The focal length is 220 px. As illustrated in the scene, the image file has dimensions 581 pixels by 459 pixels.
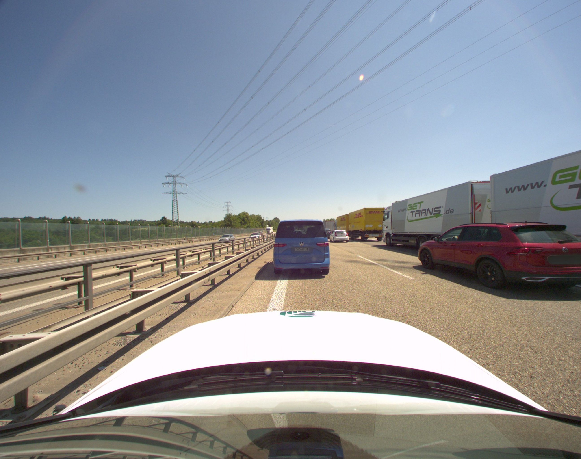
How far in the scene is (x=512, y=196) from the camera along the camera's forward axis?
26.5 ft

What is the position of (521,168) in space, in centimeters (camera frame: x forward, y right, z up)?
(775, 810, 209)

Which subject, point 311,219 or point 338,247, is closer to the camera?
point 311,219

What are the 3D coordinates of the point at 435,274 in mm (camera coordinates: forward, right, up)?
(7000, 4541, -1484)

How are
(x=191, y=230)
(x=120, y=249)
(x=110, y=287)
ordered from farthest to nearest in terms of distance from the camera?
(x=191, y=230) > (x=120, y=249) > (x=110, y=287)

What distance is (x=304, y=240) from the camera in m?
6.91

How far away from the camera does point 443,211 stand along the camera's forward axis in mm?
11972

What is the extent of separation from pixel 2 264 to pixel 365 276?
2708 cm

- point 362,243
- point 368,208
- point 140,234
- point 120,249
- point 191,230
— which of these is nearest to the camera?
point 362,243

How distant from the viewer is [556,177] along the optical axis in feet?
22.2

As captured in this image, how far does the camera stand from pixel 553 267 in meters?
4.60

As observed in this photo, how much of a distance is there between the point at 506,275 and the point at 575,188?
4.10 meters

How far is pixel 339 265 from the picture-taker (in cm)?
913

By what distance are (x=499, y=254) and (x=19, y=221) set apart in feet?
104

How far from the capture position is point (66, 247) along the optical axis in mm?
22268

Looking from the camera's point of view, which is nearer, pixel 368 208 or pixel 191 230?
pixel 368 208

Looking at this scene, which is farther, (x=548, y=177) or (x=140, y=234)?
(x=140, y=234)

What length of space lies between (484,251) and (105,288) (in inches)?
398

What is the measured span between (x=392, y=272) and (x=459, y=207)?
6.21 meters

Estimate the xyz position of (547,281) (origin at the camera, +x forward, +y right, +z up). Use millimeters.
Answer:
(4683, 5437, -1135)

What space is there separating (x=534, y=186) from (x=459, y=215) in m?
3.42

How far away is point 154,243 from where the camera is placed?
112 ft

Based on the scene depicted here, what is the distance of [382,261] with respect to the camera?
9.86 meters
